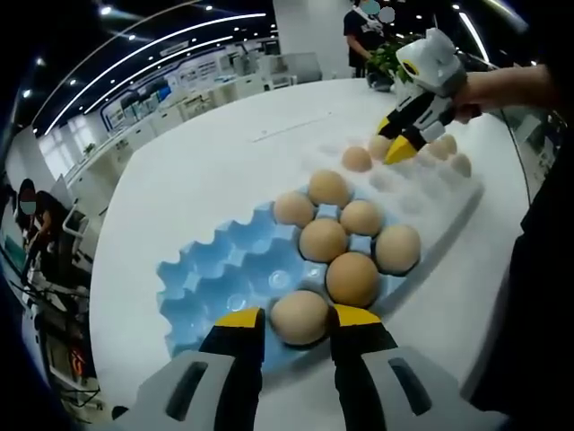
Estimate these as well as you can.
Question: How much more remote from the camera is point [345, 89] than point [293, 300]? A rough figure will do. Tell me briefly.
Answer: 620 millimeters farther.

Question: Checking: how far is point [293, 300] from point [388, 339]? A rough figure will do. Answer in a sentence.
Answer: My estimate is 67 millimeters.

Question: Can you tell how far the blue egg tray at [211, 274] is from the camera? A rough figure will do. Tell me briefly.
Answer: 157 millimeters from the camera.

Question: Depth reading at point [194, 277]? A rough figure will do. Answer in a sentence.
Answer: That's 152 millimeters.

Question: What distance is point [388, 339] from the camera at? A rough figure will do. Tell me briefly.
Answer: 61 millimeters.

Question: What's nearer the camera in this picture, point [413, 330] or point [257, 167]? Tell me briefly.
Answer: Point [413, 330], it seems.

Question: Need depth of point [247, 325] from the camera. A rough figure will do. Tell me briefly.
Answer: Estimated at 86 millimeters.

